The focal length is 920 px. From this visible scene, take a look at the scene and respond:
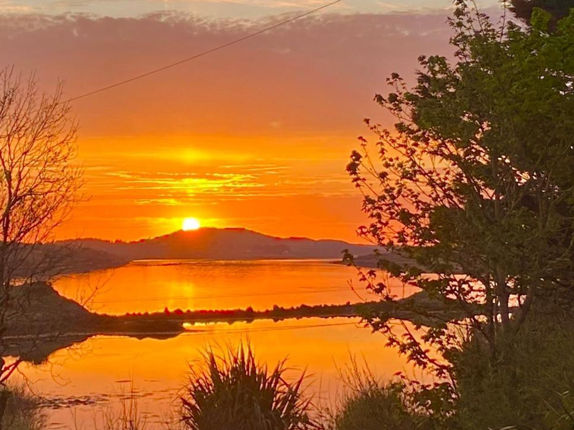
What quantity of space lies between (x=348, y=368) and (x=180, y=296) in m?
59.4

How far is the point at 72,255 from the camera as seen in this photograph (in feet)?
59.3

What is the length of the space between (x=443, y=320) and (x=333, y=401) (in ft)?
18.9

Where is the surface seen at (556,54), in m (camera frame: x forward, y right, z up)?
(11.86, 3.50, 2.09)

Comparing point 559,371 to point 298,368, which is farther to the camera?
point 298,368

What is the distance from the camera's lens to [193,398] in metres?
17.2

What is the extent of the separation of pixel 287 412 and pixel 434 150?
689 cm

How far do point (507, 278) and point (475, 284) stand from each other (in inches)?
17.6

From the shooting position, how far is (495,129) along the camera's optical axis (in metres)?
11.6

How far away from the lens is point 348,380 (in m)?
15.2

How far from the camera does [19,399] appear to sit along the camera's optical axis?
23627 millimetres

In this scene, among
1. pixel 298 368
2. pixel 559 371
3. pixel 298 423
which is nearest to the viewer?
pixel 559 371

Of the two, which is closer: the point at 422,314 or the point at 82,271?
the point at 422,314

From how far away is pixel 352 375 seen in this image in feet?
50.3

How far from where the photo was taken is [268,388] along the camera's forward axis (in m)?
16.8

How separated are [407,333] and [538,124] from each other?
3.24 metres

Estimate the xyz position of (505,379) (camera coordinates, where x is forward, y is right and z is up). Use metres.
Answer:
(10.11, 2.42, -1.82)

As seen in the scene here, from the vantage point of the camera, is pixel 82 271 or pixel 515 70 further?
pixel 82 271

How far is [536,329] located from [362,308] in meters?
2.46

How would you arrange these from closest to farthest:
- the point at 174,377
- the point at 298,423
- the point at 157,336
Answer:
the point at 298,423
the point at 174,377
the point at 157,336

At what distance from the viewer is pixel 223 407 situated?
1677cm

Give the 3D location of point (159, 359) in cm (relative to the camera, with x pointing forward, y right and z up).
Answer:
(3380, -465, -528)

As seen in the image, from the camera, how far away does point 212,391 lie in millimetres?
16919
